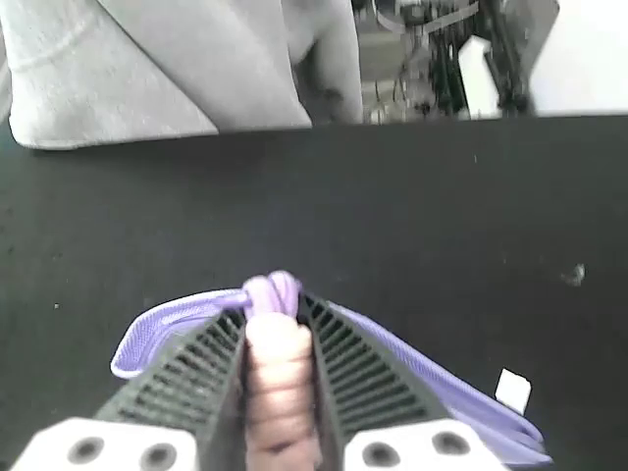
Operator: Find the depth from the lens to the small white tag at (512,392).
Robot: approximately 13.4 inches
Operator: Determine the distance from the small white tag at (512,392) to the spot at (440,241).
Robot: approximately 5.3 inches
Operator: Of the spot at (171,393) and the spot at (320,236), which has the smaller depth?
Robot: the spot at (171,393)
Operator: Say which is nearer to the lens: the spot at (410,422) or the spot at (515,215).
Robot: the spot at (410,422)
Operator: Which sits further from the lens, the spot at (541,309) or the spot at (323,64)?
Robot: the spot at (323,64)
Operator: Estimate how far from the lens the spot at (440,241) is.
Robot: approximately 15.9 inches
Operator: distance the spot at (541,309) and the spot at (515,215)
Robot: approximately 3.5 inches
